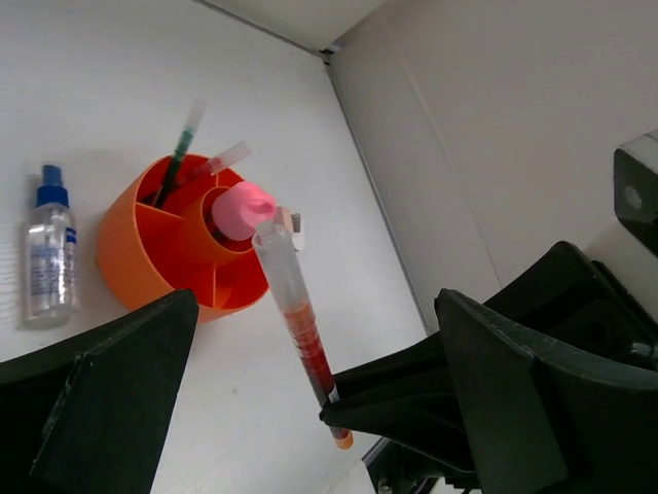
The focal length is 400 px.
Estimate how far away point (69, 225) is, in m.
0.33
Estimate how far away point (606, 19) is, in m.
0.64
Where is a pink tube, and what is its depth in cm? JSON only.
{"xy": [244, 209], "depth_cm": 30.9}
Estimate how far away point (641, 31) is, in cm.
61.9
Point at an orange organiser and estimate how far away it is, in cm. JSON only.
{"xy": [134, 257], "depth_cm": 30.4}
